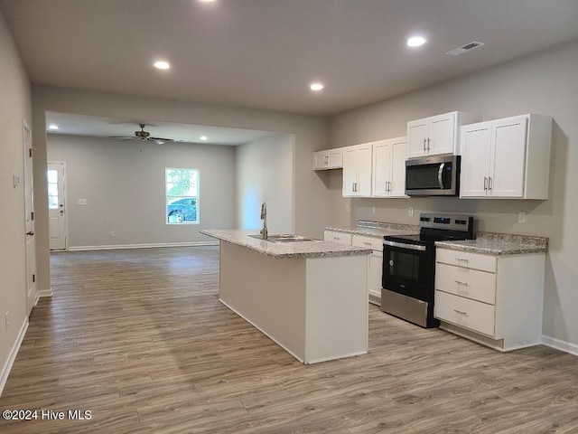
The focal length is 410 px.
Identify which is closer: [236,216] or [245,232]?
[245,232]

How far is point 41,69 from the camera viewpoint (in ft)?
14.6

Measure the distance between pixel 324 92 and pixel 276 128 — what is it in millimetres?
1434

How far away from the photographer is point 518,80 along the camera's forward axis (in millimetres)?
3930

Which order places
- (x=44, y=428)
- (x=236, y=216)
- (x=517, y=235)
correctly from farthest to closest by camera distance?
(x=236, y=216)
(x=517, y=235)
(x=44, y=428)

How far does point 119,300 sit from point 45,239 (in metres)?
1.25

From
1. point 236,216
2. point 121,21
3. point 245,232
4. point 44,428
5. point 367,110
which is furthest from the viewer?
point 236,216

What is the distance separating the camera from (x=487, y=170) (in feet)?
12.5

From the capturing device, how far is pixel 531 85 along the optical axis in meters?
3.82

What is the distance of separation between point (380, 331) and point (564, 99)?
2.65 m

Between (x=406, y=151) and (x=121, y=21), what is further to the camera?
(x=406, y=151)

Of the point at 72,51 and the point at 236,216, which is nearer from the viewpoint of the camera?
the point at 72,51

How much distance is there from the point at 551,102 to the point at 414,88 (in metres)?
1.72

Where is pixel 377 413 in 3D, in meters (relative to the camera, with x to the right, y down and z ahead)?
(0.53, 1.18, 2.46)

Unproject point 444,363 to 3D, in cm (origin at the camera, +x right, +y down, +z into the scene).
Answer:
(124, 116, 325)

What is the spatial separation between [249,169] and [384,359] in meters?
6.98

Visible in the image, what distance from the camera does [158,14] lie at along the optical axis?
3.08 metres

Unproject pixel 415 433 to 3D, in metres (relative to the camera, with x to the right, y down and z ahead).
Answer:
(0.70, 1.19, 2.25)

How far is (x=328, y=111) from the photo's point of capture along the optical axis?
6.60 meters

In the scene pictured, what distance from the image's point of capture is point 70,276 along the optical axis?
648 centimetres

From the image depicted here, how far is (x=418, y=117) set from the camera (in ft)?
16.8

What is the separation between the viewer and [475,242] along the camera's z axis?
396cm

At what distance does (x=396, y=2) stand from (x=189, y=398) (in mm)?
2998
